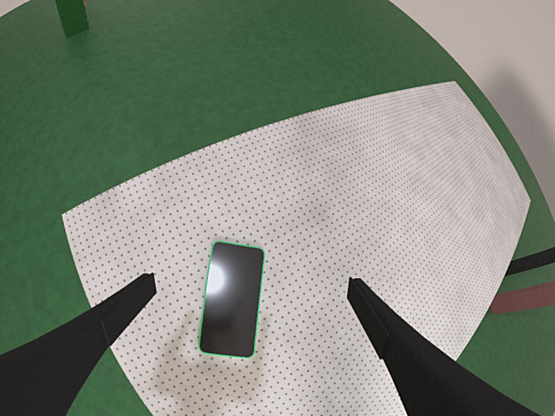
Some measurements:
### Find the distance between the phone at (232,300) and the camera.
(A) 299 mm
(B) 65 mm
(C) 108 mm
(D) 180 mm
(A)

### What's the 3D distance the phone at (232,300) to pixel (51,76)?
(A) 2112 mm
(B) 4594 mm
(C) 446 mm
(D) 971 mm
(A)

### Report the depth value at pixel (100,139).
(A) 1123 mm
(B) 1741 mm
(A)

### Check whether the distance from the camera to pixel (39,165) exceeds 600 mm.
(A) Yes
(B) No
(A)

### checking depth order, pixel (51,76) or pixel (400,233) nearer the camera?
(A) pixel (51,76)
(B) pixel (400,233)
(B)

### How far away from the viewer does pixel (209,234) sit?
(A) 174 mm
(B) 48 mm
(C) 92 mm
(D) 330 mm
(D)

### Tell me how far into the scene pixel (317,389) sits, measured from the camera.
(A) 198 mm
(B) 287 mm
(B)

